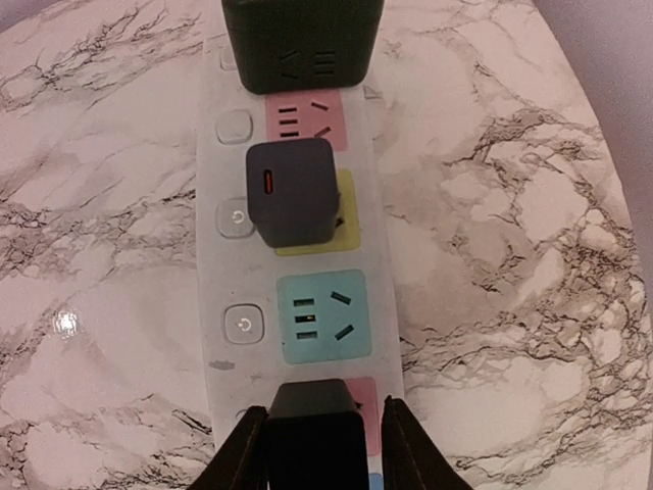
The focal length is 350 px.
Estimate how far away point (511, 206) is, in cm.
17.5
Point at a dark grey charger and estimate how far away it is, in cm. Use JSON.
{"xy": [294, 195], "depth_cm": 10.2}
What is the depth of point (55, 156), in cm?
17.7
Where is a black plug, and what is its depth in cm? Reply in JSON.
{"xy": [314, 444], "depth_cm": 7.5}
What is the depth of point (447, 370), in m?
0.158
